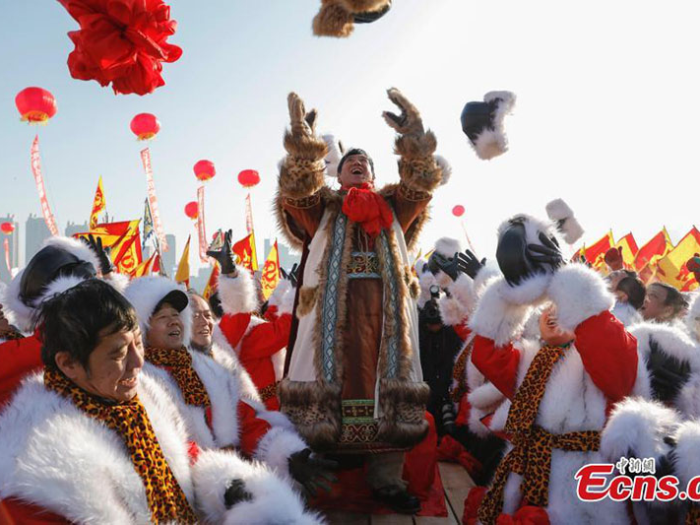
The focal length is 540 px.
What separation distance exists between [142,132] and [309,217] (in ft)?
30.2

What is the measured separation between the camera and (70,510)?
137 centimetres

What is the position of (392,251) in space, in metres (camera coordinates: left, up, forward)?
(-0.29, 0.07, 3.64)

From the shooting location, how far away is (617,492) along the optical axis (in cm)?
208

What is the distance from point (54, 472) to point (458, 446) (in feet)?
12.5

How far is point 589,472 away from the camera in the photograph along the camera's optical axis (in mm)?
2191

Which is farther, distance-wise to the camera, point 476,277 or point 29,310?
point 476,277

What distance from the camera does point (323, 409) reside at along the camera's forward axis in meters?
3.32

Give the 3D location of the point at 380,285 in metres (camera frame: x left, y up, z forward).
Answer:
(-0.21, -0.15, 3.63)

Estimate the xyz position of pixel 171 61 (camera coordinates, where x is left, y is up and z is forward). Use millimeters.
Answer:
(825, 931, 2492)

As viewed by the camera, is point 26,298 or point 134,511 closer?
point 134,511

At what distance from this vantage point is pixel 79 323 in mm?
1583

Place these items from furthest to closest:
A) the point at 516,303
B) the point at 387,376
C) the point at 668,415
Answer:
the point at 387,376
the point at 516,303
the point at 668,415

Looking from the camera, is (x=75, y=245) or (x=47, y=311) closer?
(x=47, y=311)

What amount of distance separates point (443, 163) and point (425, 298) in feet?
7.16

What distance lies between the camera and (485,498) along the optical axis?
8.51 ft

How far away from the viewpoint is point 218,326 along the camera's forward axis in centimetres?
429

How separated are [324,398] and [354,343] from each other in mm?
419

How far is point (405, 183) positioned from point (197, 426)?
2.12 meters

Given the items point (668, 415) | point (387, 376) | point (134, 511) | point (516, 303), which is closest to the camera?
point (134, 511)

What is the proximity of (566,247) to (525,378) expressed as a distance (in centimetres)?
66

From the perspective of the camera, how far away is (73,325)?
158 cm

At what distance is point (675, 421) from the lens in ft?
6.32
